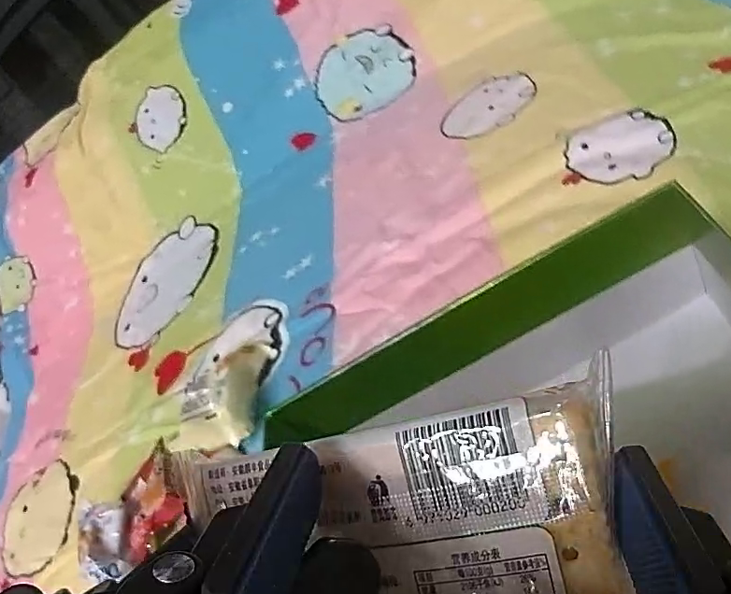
Tell me the distance between the camera and the pale biscuit packet near [468, 510]. (Unit: inches) Roughly is fine. Digits only.
4

How far is the spot at [348, 377] located from the pale biscuit packet near [468, 510] (inches)? Roughly is fine. Digits only.
5

need distance the spot at [177, 104] to the green box near [468, 304]
(Unit: inches) Roughly is fine. Digits only.
20

Between the spot at [348, 377] and the spot at [177, 104], which is at greater depth?
spot at [177, 104]

Checking: how far is the green box near [468, 304] from my camera right now (inches)? Roughly is fine. Digits only.
9

Camera-to-spot at [226, 24] range (inches)? Roughly is fine. Digits only.
23

